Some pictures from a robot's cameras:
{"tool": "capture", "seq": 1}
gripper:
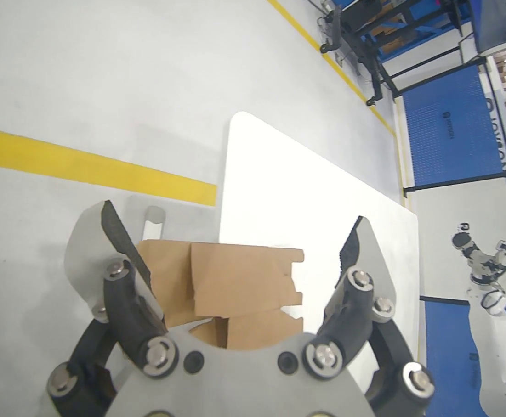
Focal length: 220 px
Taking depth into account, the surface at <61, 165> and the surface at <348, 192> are 80 centimeters apart.
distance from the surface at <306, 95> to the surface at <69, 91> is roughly 146 centimeters
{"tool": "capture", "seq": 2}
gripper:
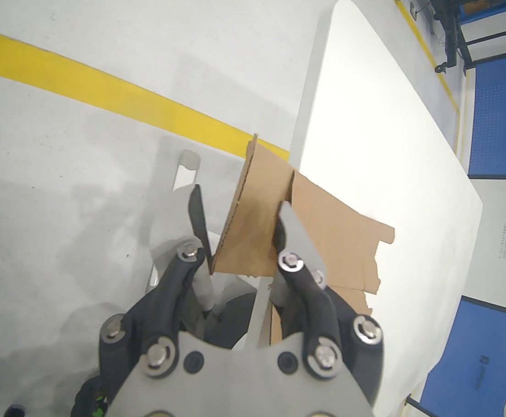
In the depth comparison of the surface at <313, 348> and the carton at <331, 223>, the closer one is the surface at <313, 348>.
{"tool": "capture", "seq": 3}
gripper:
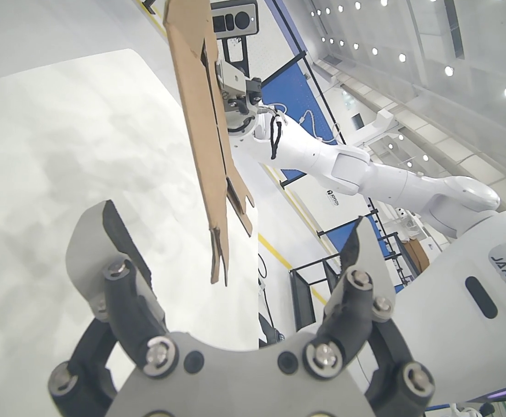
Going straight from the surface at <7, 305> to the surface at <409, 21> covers 588 centimeters.
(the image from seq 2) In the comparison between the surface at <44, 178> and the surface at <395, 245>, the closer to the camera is the surface at <395, 245>.
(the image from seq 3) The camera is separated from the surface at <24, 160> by 22 centimeters.
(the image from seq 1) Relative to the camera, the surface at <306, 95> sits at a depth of 163 centimeters.
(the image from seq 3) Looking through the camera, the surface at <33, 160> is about 23 centimeters away.
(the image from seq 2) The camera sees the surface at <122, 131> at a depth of 61 centimeters.
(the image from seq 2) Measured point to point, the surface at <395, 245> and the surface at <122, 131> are 70 centimeters apart.
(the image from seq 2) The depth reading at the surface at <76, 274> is 57 centimeters.
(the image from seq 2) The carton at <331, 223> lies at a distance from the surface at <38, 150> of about 69 centimeters.
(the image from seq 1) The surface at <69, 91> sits 65 centimeters from the camera.
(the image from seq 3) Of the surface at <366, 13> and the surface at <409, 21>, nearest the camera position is the surface at <409, 21>.
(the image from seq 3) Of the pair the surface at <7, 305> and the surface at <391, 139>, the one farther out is the surface at <391, 139>.
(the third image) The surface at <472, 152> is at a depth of 397 centimeters.
